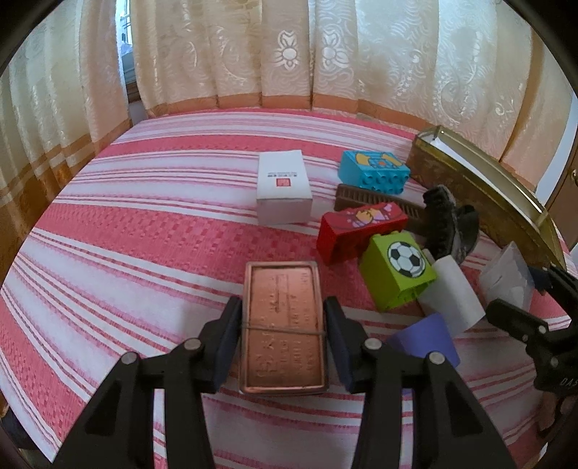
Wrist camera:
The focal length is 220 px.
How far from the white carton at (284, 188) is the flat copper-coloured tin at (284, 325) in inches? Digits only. 4.0
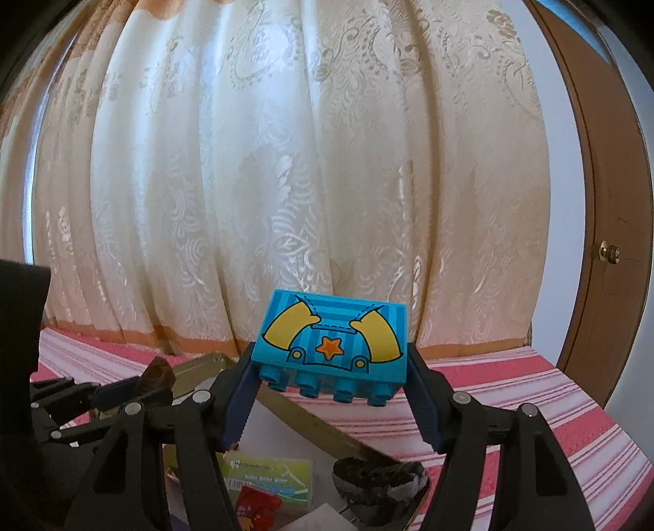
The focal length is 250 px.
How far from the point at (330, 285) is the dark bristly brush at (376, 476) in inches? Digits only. 9.1
